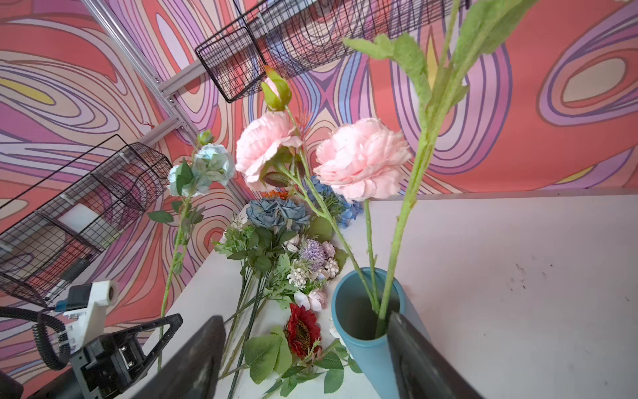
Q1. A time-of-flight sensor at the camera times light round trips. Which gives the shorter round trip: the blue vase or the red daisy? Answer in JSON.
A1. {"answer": "the blue vase"}

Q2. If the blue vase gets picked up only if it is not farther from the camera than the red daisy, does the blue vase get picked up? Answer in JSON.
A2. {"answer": "yes"}

